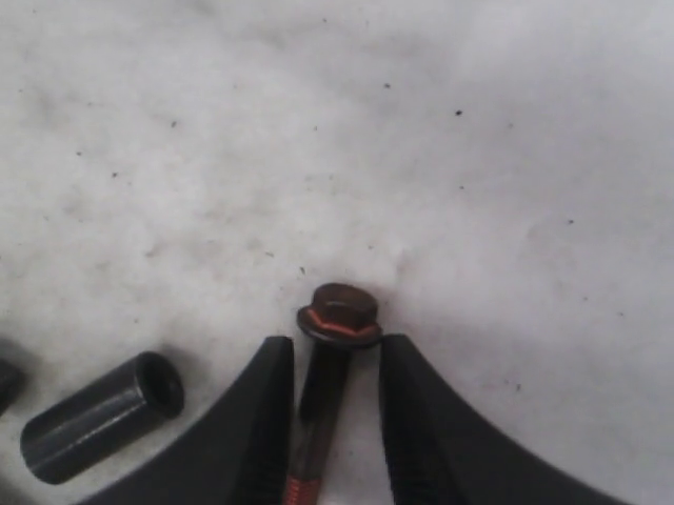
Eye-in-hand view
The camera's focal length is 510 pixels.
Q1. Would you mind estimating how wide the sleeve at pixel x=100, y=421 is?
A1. Maybe 17 millimeters.

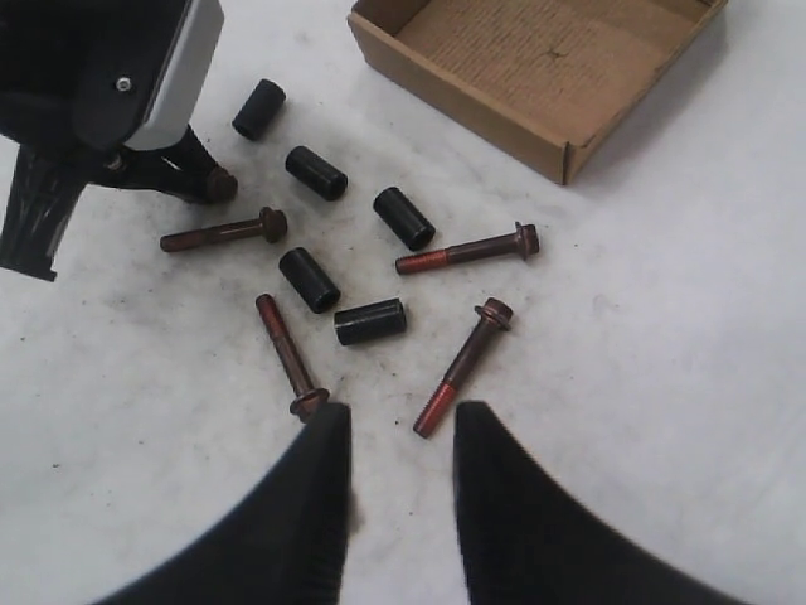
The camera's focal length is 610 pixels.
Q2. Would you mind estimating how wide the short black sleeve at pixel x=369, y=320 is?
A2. Maybe 17 millimeters.

